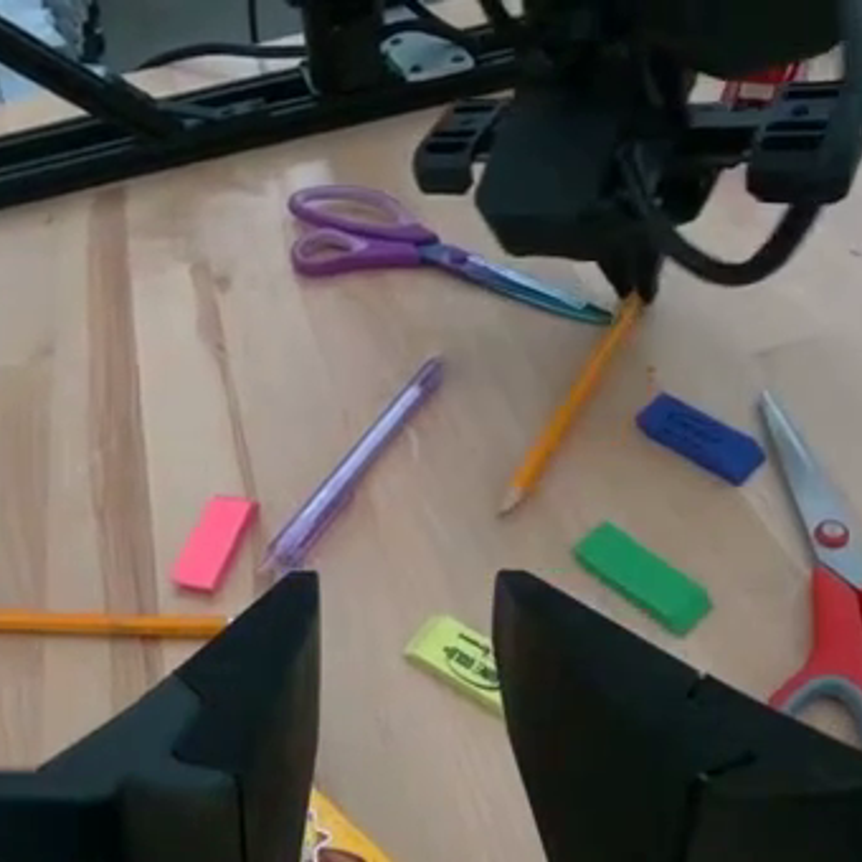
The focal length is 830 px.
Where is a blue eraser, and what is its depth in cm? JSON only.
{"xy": [698, 437], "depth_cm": 33.6}
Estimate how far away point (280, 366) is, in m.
0.411
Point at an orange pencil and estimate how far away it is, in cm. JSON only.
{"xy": [566, 406], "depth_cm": 35.9}
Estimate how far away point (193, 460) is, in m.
0.376
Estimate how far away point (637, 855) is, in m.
0.067
